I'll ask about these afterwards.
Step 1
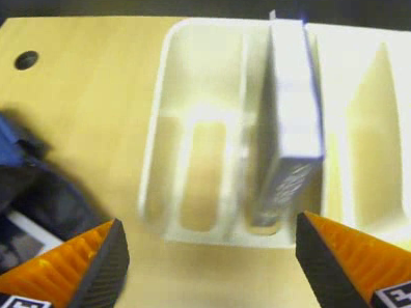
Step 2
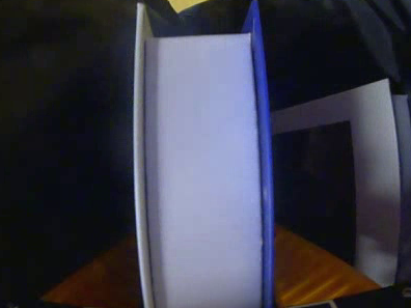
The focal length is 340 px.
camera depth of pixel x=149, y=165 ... 10.2 centimetres
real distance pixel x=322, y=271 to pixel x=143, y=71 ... 9.7 centimetres
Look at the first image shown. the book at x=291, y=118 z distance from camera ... 21.8 centimetres
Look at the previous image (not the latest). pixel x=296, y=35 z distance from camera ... 25.7 centimetres
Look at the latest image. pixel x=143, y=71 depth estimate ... 10.5 centimetres
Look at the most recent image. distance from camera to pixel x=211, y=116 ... 10.6 centimetres
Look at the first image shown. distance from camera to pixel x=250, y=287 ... 37.6 centimetres
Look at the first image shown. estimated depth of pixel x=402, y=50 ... 30.8 centimetres
